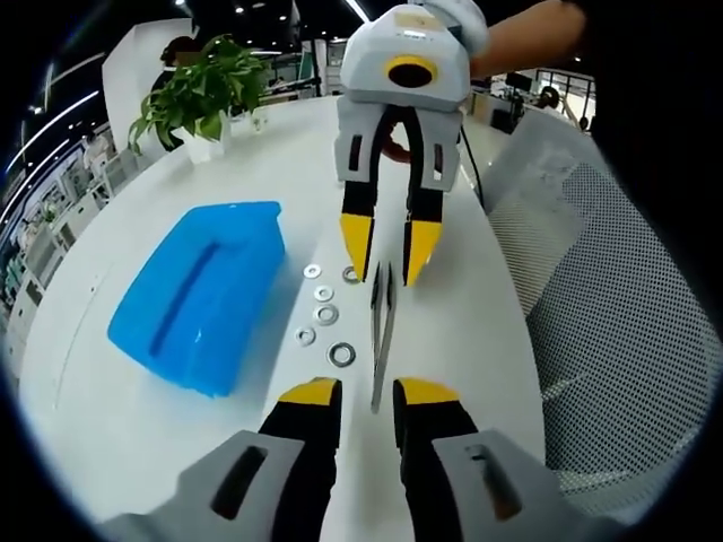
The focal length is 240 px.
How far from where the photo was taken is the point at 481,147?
2.838 meters

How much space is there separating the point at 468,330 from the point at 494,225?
186 millimetres

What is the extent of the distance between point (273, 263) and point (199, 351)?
0.373 feet

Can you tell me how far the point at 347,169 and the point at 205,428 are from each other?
0.208m

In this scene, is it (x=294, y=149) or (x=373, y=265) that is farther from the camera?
(x=294, y=149)

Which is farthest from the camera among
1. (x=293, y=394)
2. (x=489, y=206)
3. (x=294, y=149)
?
(x=294, y=149)

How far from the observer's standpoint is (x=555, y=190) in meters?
0.203

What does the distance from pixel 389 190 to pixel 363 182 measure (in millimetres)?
172

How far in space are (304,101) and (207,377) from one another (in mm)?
1640

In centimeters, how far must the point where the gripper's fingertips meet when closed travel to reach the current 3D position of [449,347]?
7.2

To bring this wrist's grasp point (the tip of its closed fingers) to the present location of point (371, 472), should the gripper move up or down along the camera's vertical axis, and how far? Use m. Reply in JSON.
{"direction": "down", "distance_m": 0.059}

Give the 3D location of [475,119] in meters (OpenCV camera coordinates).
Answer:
(2.340, -3.323, 4.003)

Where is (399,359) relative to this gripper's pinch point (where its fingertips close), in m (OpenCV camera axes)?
(0.019, 0.001, 0.040)

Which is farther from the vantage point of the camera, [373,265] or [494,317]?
[373,265]

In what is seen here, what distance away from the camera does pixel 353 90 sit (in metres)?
0.114

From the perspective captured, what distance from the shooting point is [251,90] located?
41.0cm

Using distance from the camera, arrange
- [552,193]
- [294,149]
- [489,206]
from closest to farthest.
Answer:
[552,193] → [489,206] → [294,149]

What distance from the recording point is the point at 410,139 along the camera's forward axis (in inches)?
5.89

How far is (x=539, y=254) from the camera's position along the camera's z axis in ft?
0.701

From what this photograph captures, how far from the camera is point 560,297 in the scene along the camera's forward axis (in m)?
0.171

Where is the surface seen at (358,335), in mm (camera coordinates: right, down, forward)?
(-6, 46, 169)

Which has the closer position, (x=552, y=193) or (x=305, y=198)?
(x=552, y=193)

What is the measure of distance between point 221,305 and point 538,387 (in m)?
0.229

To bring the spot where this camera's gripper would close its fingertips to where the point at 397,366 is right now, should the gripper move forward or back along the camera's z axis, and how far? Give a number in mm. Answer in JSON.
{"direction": "forward", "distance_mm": 37}

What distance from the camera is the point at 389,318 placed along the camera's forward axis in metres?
0.179

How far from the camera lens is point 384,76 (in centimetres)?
9.8

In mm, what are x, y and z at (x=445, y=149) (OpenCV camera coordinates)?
(53, -83, 139)
